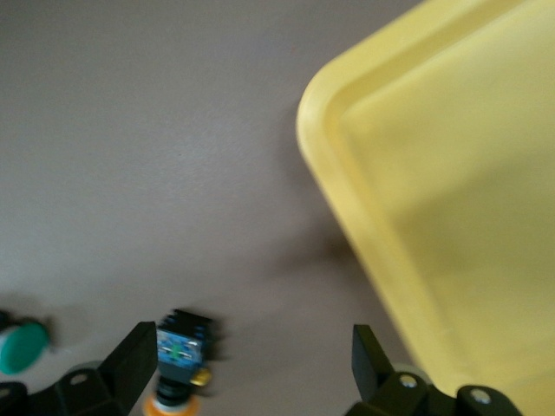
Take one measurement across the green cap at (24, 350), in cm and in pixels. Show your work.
Actual span ≈ 3.4 cm
Opposite edges: (24, 324), (24, 368)
Apparent span = 368 − 324 = 44 px
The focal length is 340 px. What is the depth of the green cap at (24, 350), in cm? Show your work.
Distance = focal length × actual span / apparent span = 340 × 3.4 / 44 = 26.3 cm
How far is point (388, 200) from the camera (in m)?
0.21
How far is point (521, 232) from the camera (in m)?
0.20
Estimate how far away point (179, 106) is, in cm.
22.1
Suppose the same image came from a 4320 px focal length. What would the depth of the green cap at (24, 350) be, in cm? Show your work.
Distance = focal length × actual span / apparent span = 4320 × 3.4 / 44 = 333.8 cm
